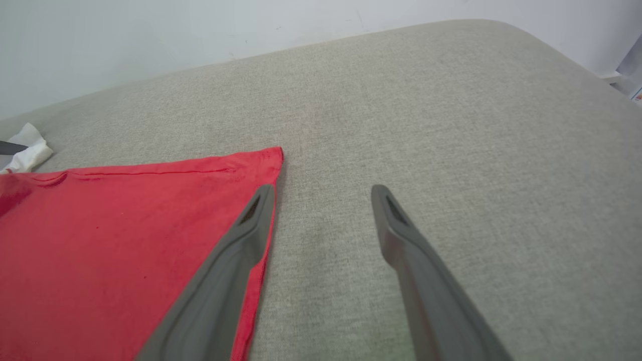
### Please report the distance between the lens and pixel (x=424, y=181). (Unit: inches) Reply in plain English.
Depth: 6.6 inches.

### So how far is the pale wall at (x=200, y=30) from pixel (x=150, y=58) in inches? Reply in plain English.
About 5.1 inches, straight-line.

### I need to know which is nearer the camera, pixel (x=507, y=321) or the pale wall at (x=200, y=30). Reply in plain English.
Pixel (x=507, y=321).

### Tell me how far it is between pixel (x=450, y=125) and pixel (x=75, y=199). (Unit: inches) Reply in plain English.
They're about 12.6 inches apart.

